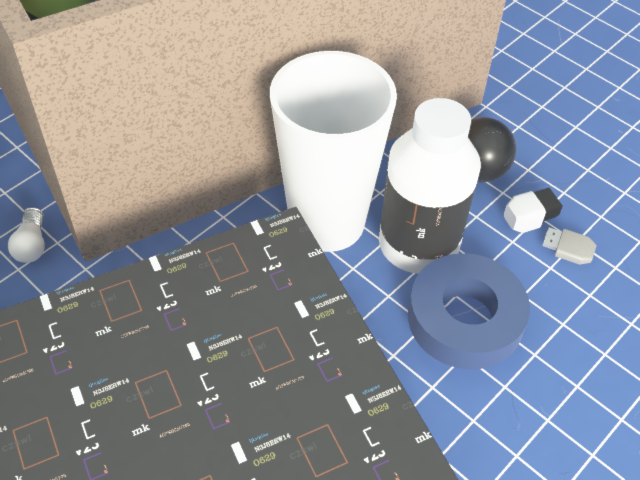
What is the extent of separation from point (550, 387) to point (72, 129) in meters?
0.297

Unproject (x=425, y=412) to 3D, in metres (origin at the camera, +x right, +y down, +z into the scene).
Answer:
(0.058, 0.095, 0.470)

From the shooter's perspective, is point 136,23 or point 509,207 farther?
point 509,207

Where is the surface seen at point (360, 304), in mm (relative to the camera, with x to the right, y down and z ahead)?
(24, 39, 512)

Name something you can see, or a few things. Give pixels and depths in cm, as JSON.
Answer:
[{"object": "bulb", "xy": [28, 237], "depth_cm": 51.1}, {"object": "ball", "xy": [492, 147], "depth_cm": 54.1}]

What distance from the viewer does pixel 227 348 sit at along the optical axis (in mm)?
430

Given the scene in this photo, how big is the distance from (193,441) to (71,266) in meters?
0.174

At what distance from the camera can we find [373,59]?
525mm

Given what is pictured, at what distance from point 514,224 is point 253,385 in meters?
0.214

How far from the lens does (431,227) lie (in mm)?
490

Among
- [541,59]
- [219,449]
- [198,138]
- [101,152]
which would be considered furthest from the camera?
[541,59]

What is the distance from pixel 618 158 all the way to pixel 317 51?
23.4cm

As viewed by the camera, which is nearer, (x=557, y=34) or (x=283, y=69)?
(x=283, y=69)

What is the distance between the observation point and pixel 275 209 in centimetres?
55.5

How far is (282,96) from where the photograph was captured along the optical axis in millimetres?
478

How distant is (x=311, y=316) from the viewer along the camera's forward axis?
0.443 m

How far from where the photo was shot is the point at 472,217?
555 mm

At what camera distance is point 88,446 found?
397 mm
